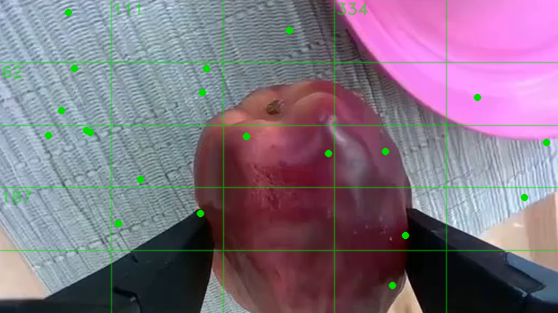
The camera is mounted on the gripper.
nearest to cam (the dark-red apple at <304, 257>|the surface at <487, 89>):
The dark-red apple at <304, 257>
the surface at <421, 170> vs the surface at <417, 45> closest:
The surface at <417, 45>
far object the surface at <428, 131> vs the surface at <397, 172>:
The surface at <428, 131>
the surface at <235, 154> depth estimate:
8.3 centimeters
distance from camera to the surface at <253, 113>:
9.2 centimeters
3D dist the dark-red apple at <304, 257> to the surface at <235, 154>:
3.0 centimeters
